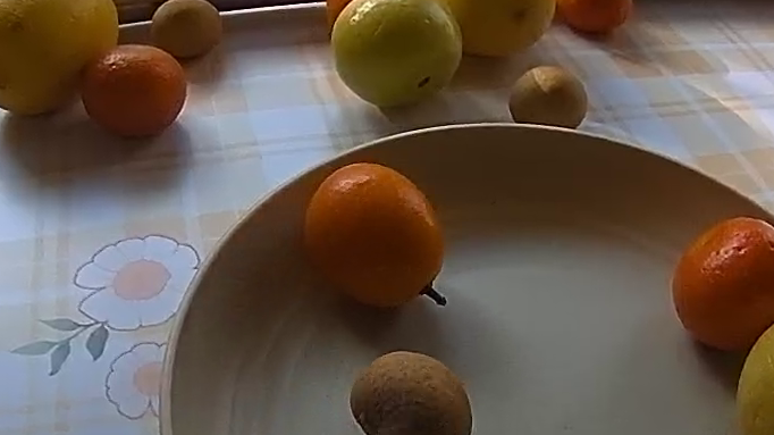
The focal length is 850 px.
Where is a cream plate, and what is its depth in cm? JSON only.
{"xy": [603, 417], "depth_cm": 21.6}
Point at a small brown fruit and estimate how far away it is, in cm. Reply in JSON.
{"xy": [407, 402], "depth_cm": 18.0}
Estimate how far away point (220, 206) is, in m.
0.280
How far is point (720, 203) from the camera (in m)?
0.246
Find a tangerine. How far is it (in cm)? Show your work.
Location: (370, 223)
Edge pixels: (314, 191), (434, 278)
Span in the image = √((434 − 314)² + (278 − 191)²) = 148 px
Physical span ≈ 4.0 cm
Distance from the camera = focal length × physical span ÷ span in the image = 850 × 4.0 ÷ 148 = 23.0 cm
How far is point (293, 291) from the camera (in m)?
0.235
